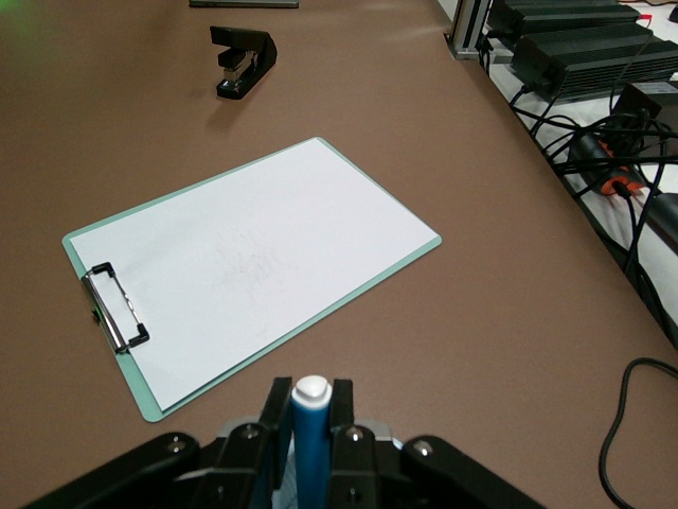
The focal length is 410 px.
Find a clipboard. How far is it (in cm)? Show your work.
Position in the image: (254, 260)
Opposite edges: (104, 333), (362, 172)
Size in pixels = √((362 - 104)² + (333 - 172)²) = 304 px
Physical size ≈ 31.1 cm
Depth = focal length × physical size / size in pixels = 410 × 31.1 / 304 = 41.9 cm
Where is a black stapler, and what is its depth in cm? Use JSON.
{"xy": [242, 60], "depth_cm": 57.5}
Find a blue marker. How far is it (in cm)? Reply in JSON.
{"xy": [311, 440], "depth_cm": 14.2}
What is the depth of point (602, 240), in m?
0.458
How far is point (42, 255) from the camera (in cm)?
38.2
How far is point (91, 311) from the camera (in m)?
0.341
